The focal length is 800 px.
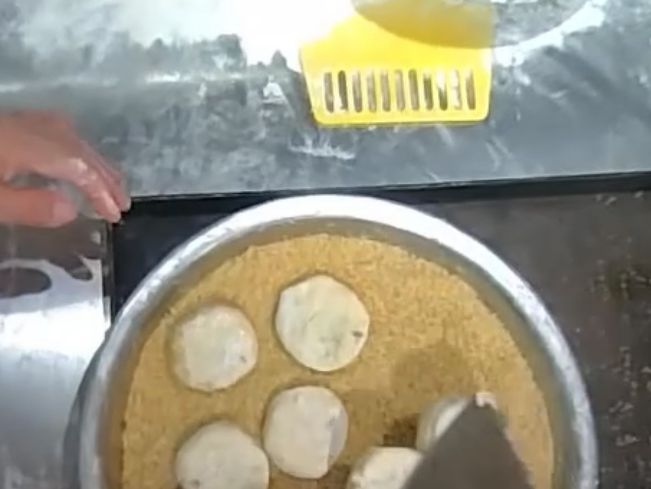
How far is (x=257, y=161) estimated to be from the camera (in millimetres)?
659

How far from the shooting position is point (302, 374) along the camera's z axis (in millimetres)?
546

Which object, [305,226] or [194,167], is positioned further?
[194,167]

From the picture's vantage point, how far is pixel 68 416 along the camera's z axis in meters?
0.585

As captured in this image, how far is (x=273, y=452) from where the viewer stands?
52.1 centimetres

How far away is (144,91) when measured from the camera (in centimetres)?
65.9

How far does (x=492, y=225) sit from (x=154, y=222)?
27.0 cm

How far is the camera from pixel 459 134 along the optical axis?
27.47 inches

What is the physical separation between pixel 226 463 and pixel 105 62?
1.159 feet

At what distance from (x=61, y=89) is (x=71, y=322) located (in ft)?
0.654

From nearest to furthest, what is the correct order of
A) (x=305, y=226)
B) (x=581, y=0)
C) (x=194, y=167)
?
(x=305, y=226) → (x=194, y=167) → (x=581, y=0)

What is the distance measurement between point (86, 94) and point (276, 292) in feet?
0.804

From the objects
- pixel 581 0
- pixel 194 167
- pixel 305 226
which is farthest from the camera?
pixel 581 0

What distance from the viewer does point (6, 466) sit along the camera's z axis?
570 millimetres

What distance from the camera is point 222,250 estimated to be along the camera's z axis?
21.70 inches

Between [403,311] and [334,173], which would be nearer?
[403,311]

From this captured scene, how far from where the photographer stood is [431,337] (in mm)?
574

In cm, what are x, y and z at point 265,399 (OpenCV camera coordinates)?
(-4.2, 10.5, 53.7)

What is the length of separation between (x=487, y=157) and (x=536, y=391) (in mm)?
211

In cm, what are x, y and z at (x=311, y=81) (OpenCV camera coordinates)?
(-1.5, -13.3, 67.8)

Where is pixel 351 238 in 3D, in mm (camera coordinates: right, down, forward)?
(15, -3, 573)

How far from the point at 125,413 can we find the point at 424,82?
0.369m

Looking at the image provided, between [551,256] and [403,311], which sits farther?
[551,256]
